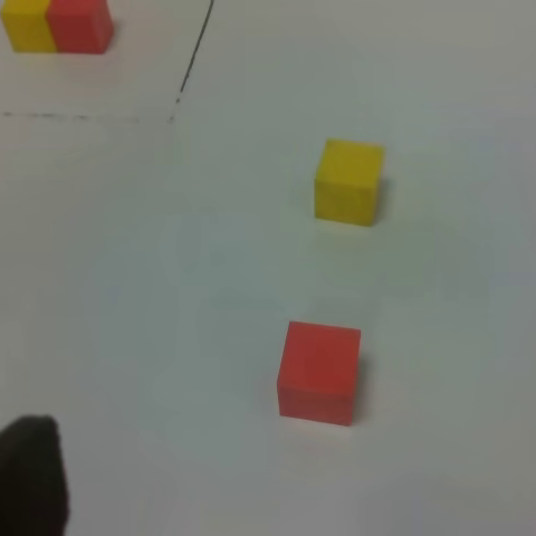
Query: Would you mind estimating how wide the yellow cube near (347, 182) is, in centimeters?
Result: My estimate is 4.1 centimeters.
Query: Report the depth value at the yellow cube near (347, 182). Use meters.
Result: The depth is 0.439 meters.
